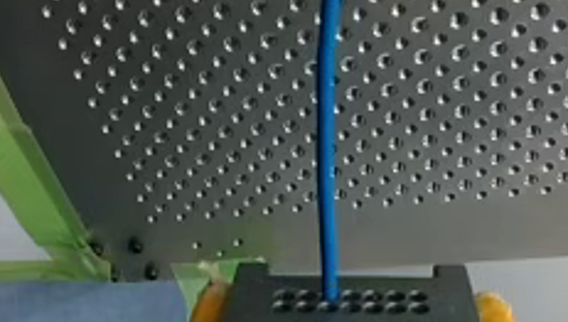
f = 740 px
<question>Tell me which of the point at (507, 234) and the point at (438, 55) sits nearer to the lens. Use a full sentence.</question>
<answer>When the point at (507, 234) and the point at (438, 55) are compared by distance to the camera, the closer is the point at (438, 55).</answer>
<question>If you stretched a string from the point at (512, 232) straight to the point at (468, 143), how long would it be? Use a full sentence.</question>
<answer>A straight line from the point at (512, 232) to the point at (468, 143) would be 87 mm long.</answer>
<question>How far is the point at (47, 62) from the point at (522, 288)? Use a full sentence.</question>
<answer>Taking depth into account, the point at (47, 62) and the point at (522, 288) are 500 mm apart.</answer>
